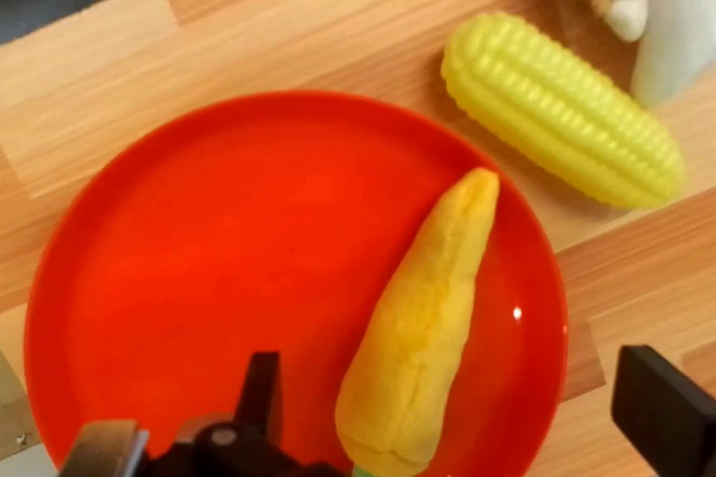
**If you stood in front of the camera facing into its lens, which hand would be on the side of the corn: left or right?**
left

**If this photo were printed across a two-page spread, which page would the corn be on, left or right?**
right

